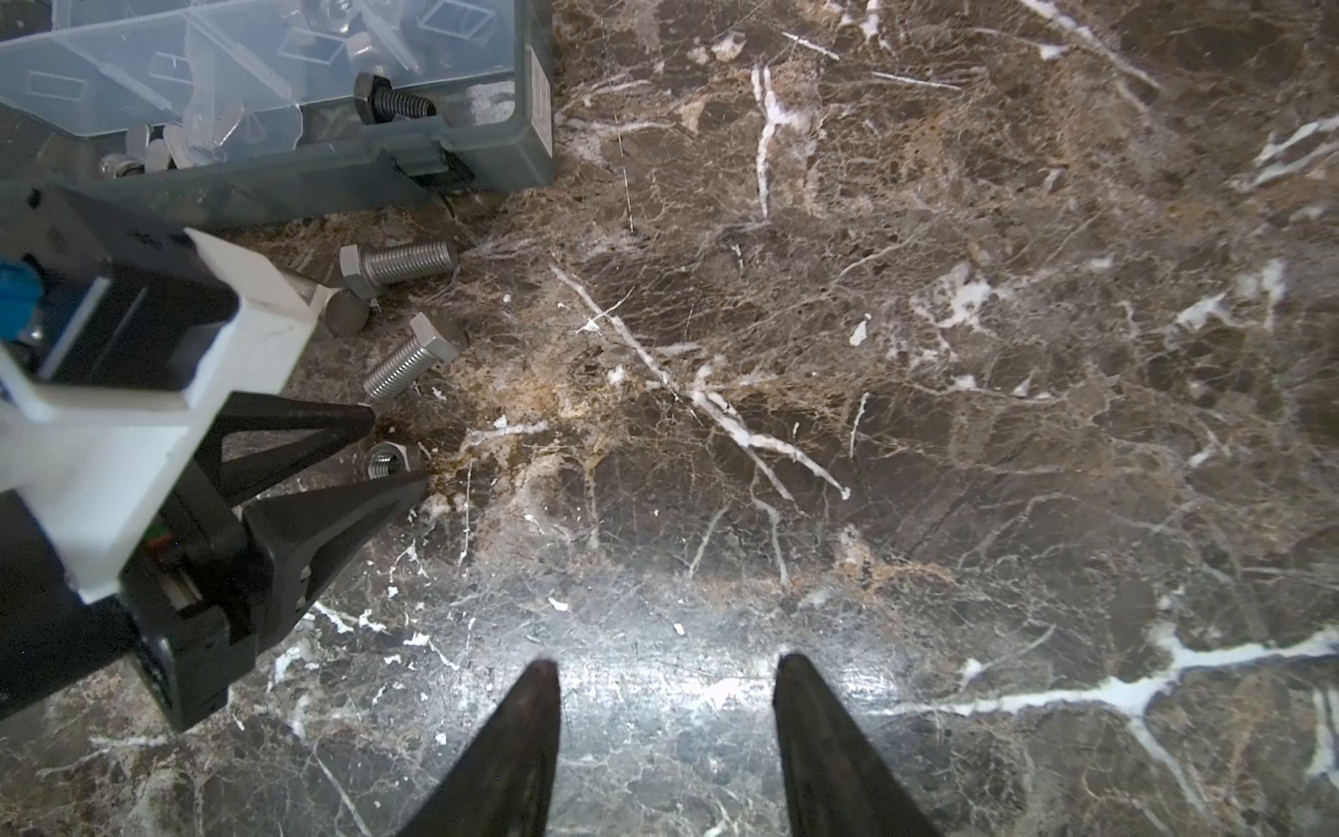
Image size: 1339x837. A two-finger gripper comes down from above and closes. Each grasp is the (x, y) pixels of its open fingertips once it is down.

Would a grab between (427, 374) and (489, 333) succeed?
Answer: Yes

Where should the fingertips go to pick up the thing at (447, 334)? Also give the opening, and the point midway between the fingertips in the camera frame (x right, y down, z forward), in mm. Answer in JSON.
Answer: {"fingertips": [[426, 367], [479, 317]], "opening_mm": 35, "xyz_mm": [-106, -34, 233]}

